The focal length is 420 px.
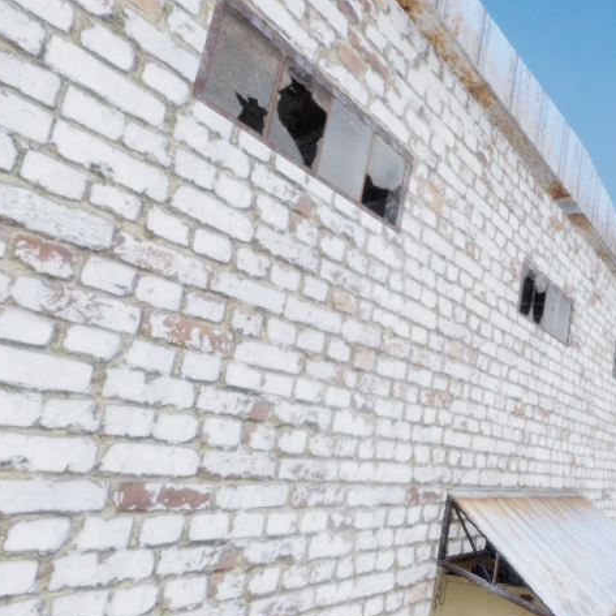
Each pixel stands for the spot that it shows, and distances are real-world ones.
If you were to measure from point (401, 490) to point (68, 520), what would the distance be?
3.88 meters

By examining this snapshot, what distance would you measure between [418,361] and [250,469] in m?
2.75

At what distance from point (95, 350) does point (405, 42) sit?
5040 millimetres

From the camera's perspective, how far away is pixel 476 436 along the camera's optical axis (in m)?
6.54

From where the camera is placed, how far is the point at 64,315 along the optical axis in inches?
104

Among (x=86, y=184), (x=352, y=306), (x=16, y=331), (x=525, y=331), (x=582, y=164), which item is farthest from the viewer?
(x=582, y=164)

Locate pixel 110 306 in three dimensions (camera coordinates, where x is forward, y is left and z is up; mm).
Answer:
(2841, 1398, 6)

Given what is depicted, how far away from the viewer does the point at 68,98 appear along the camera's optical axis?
8.79 ft

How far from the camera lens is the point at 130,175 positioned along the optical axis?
116 inches

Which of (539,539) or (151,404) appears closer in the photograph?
(151,404)

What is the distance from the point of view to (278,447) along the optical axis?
12.7 feet

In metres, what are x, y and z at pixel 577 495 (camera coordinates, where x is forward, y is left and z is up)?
(9.56, -5.94, -4.18)

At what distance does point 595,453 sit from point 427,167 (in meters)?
9.40

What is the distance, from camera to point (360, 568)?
4.67m

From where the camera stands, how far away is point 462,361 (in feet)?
20.5

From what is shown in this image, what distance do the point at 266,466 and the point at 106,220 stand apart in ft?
8.19

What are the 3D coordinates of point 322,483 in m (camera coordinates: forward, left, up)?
(4.27, -0.14, -1.82)

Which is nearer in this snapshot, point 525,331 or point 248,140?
point 248,140

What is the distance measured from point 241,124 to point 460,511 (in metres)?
5.54

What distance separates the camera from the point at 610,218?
33.7 feet

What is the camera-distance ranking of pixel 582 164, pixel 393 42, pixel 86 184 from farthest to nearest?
pixel 582 164, pixel 393 42, pixel 86 184

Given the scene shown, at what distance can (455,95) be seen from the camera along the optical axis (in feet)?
19.9

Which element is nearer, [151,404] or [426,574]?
[151,404]
